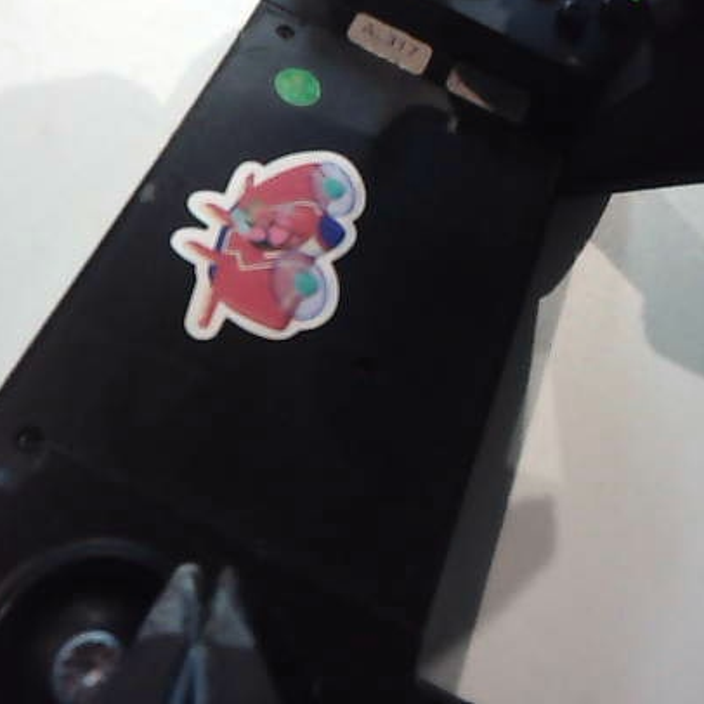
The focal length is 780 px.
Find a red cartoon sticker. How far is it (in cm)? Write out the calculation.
Location: (276, 231)
Endpoints: (191, 262), (355, 235)
Apparent size = sqrt((355 - 191)^2 + (262 - 235)^2) = 166 px
Real size ≈ 3.3 cm
Distance = focal length * real size / apparent size = 780 * 3.3 / 166 = 15.5 cm
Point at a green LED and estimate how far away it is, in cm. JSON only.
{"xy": [295, 84], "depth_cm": 16.9}
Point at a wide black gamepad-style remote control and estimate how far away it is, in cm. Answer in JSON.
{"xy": [254, 392], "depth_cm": 13.3}
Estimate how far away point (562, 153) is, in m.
0.175
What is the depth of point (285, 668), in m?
0.111
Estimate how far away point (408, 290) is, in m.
0.151
